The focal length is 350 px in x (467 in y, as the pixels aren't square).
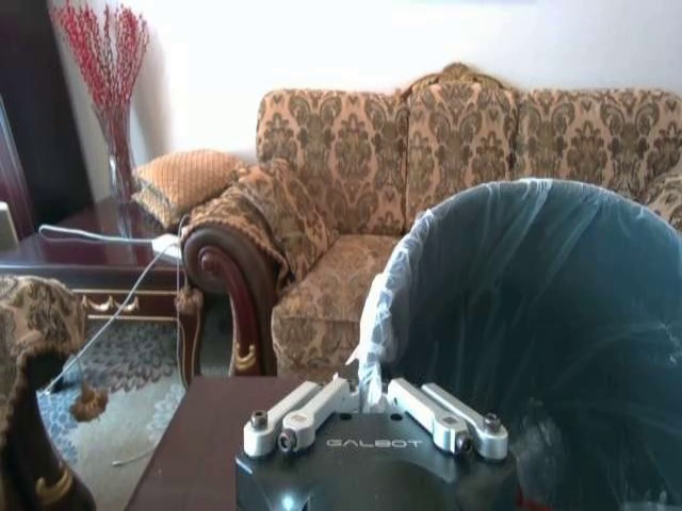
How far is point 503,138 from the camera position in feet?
5.48

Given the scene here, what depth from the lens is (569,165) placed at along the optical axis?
163.0 centimetres

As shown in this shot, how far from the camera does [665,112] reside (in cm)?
159.5

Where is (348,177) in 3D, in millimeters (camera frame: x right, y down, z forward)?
(18, -306, 1699)

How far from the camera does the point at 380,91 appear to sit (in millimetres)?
1903

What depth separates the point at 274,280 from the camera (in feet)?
4.36

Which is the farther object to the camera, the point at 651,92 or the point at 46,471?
the point at 651,92

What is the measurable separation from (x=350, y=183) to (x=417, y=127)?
0.39m

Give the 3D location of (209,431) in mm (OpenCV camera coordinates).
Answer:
(-293, 277, 746)

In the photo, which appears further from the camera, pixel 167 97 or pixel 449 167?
pixel 167 97

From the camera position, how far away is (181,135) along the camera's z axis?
2010 millimetres

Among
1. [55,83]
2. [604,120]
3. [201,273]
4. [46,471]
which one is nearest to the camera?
[46,471]

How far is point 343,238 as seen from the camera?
1.69 m

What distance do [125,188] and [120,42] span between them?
1.910 feet

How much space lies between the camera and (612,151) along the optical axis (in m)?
1.61

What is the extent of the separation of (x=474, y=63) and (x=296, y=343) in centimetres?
145.7

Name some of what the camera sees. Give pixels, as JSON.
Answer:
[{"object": "white liner", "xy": [375, 320]}]

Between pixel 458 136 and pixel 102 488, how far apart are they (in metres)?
1.82
